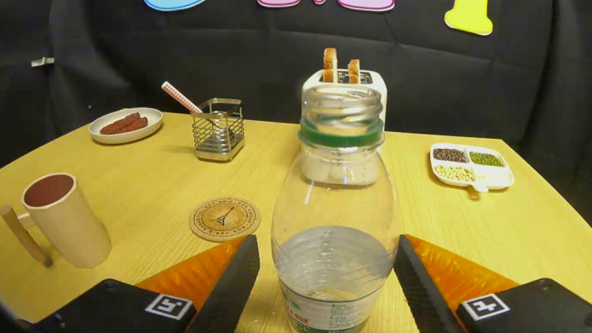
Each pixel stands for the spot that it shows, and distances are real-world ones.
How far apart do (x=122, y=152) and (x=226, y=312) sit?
53.7 centimetres

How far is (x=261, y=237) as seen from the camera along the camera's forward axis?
1.000ft

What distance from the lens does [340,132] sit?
0.09 metres

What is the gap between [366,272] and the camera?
0.11m

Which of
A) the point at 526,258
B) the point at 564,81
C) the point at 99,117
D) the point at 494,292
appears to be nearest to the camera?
the point at 494,292

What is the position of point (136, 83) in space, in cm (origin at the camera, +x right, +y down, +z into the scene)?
(-53.3, -28.2, 77.1)

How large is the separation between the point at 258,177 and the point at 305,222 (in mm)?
313

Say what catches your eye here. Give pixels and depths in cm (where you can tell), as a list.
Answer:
- beige cup (64, 220)
- wire basket (218, 130)
- clear plastic bottle (334, 211)
- round cork coaster (224, 218): 32.6 cm
- wooden table (545, 228): 26.4 cm
- white toaster (344, 83)

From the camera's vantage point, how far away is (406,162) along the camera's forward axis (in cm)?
46.2

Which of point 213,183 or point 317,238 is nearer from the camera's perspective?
point 317,238

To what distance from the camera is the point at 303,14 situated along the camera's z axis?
1.905ft

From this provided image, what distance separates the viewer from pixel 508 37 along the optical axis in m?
0.51

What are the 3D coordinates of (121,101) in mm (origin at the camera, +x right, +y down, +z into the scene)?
(-631, -232, 830)

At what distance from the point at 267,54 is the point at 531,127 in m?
0.84

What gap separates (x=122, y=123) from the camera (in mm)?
596

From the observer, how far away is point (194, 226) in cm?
30.9

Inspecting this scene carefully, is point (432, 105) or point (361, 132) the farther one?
point (432, 105)

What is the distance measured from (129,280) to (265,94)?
1.991ft
